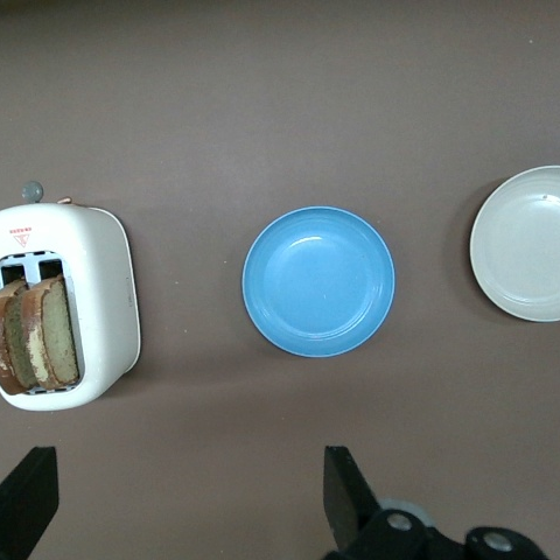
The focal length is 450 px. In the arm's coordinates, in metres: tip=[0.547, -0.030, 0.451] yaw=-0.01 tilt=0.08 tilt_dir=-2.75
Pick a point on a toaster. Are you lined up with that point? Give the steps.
Toaster: pixel (36, 242)
Spot straight below the gripper: (237, 290)
Gap right in the picture ~ -0.201 m
Gap up in the picture ~ 0.074 m
Picture right, in the arm's axes = (cos(yaw), sin(yaw)) = (cos(-0.01), sin(-0.01)) = (1.000, -0.010)
Picture up, in the arm's axes = (-sin(yaw), cos(yaw)) = (0.010, 1.000)
Move = gap right * picture right + gap up * picture up = -0.201 * (1.000, -0.010) + 0.074 * (0.010, 1.000) = (-0.200, 0.076) m
Goal = tip + move = (0.547, -0.030) + (-0.200, 0.076) = (0.347, 0.046) m
Distance to move = sqrt((-0.200)**2 + 0.076**2) = 0.214 m
Lined up (within 0.02 m)? 0.214 >= 0.02, so no
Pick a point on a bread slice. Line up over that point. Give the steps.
Bread slice: pixel (49, 341)
Spot straight below the gripper: (237, 290)
Gap right in the picture ~ -0.170 m
Gap up in the picture ~ -0.019 m
Picture right, in the arm's axes = (cos(yaw), sin(yaw)) = (cos(-0.01), sin(-0.01)) = (1.000, -0.010)
Picture up, in the arm's axes = (-sin(yaw), cos(yaw)) = (0.010, 1.000)
Move = gap right * picture right + gap up * picture up = -0.170 * (1.000, -0.010) + (-0.019) * (0.010, 1.000) = (-0.170, -0.017) m
Goal = tip + move = (0.547, -0.030) + (-0.170, -0.017) = (0.377, -0.047) m
Distance to move = sqrt((-0.170)**2 + (-0.017)**2) = 0.171 m
Already lined up (within 0.02 m)? 0.171 >= 0.02, so no
